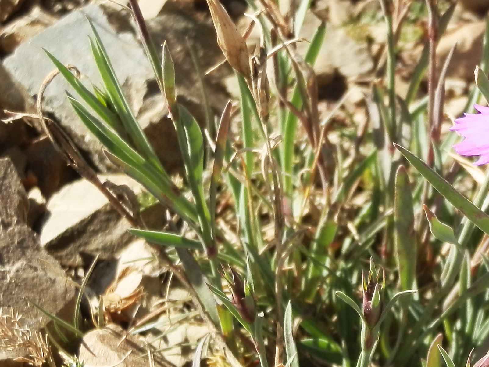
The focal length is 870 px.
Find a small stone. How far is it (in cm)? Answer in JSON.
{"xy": [88, 222], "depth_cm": 31.3}
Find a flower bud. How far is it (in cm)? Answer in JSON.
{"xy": [373, 295], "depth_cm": 20.9}
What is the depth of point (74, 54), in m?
0.343
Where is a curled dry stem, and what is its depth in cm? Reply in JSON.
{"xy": [74, 151], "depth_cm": 24.2}
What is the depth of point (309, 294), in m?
0.281
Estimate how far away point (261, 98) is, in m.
0.216
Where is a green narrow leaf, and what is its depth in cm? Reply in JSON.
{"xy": [292, 118], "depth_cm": 28.4}
